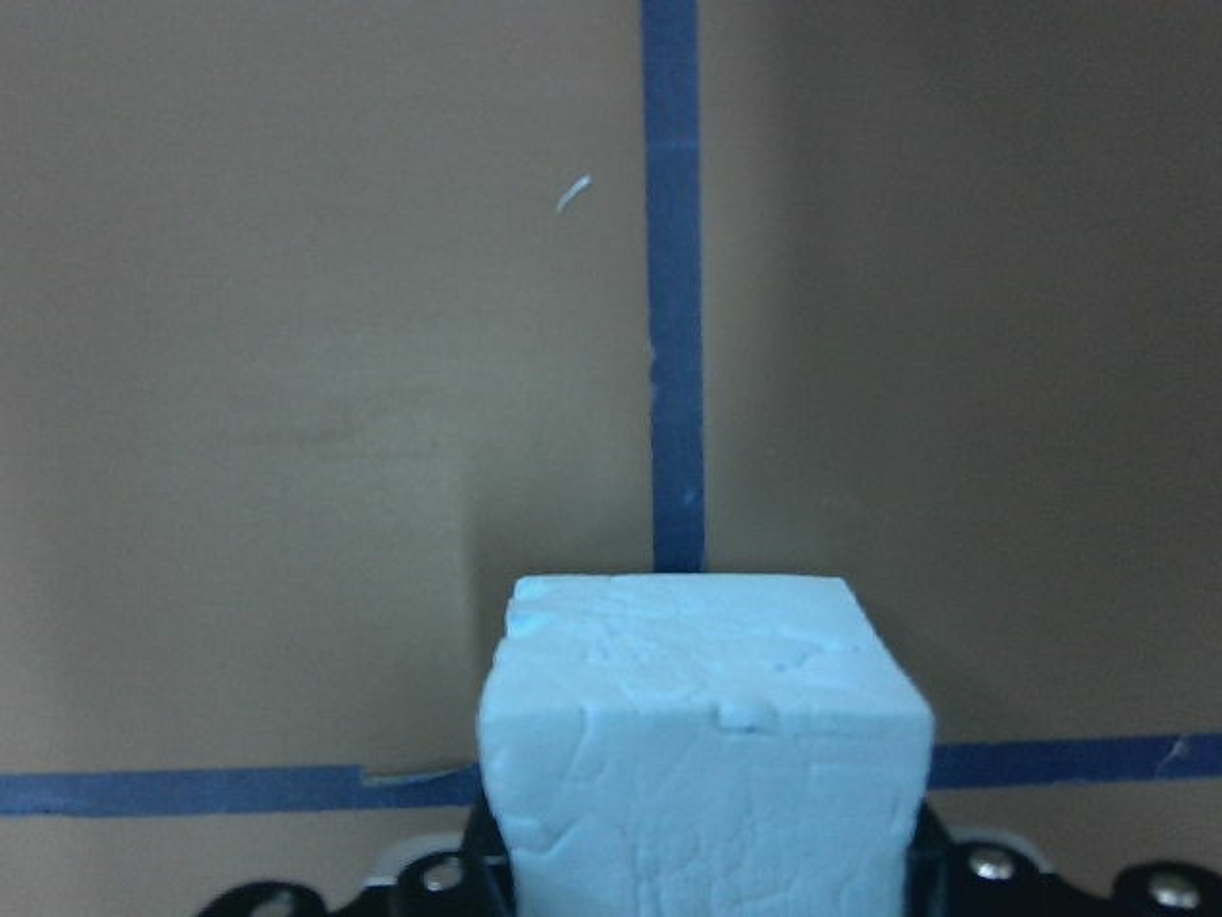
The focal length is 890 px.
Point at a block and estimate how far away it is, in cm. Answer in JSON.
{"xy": [707, 744], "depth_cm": 11.6}
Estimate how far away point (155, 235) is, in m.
0.160
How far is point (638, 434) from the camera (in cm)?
16.7
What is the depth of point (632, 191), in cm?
15.9
